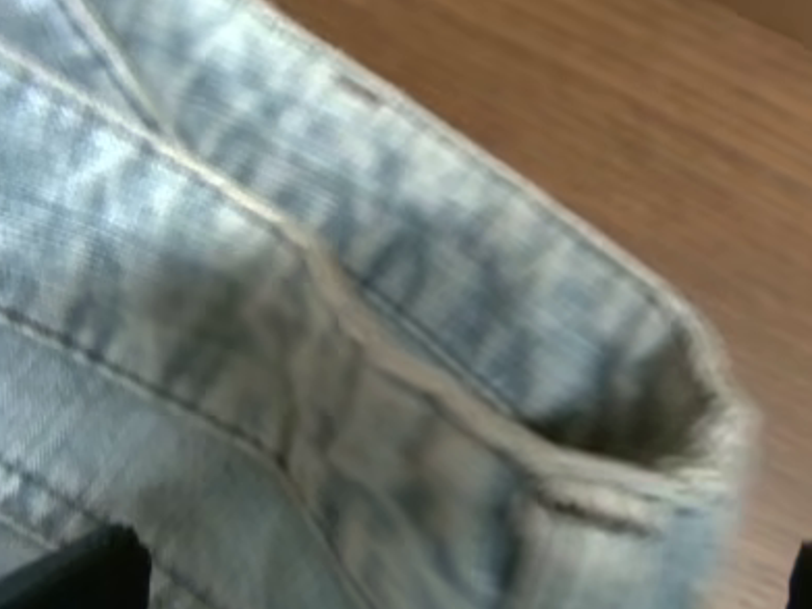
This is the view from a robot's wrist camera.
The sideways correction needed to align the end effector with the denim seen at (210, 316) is 6.6 centimeters to the left.
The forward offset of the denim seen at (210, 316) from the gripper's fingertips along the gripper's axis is 8.5 centimeters.
